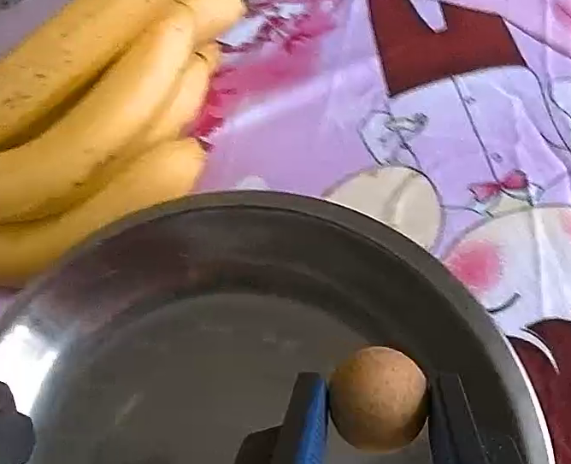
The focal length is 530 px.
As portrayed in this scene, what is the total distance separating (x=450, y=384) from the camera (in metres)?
0.106

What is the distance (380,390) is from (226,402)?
10.6 cm

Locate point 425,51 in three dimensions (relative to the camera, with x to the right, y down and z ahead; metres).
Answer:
(0.079, -0.106, 0.287)

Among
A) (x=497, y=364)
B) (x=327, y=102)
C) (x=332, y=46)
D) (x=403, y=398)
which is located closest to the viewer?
(x=403, y=398)

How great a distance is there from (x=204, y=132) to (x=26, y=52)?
0.114 m

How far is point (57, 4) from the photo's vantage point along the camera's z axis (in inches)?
18.70

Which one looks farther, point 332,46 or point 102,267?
point 332,46

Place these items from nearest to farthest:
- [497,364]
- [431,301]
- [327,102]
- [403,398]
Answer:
[403,398]
[497,364]
[431,301]
[327,102]

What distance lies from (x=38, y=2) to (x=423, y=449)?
56.4 centimetres

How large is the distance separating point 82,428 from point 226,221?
0.370ft

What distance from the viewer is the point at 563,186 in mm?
207

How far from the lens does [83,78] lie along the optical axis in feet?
0.778

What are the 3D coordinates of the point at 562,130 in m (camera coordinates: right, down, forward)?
(0.133, -0.051, 0.226)

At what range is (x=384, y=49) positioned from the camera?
0.297 meters

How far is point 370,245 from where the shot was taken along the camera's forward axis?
18.6 cm

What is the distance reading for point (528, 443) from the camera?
0.131 metres

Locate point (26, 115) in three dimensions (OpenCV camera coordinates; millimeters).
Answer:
(-129, -56, 232)

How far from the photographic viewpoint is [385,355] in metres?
0.118

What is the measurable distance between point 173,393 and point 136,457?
32 mm

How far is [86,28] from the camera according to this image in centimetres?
22.1

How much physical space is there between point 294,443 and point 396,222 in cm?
14.7

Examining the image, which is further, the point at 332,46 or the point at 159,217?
the point at 332,46

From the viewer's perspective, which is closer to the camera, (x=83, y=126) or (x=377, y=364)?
(x=377, y=364)
